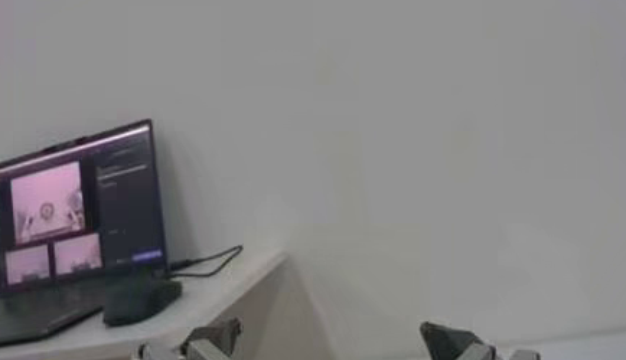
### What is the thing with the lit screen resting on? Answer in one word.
Table

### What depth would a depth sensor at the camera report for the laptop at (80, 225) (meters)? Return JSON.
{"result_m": 0.783}

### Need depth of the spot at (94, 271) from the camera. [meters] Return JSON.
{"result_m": 0.762}

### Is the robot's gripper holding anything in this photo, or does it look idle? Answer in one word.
Idle

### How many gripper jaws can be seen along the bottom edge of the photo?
There are two gripper jaws along the bottom edge.

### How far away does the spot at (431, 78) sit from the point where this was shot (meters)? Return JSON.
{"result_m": 0.684}

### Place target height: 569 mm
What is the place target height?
The place target height is 569 mm.

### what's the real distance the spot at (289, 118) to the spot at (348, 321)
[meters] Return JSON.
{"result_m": 0.331}

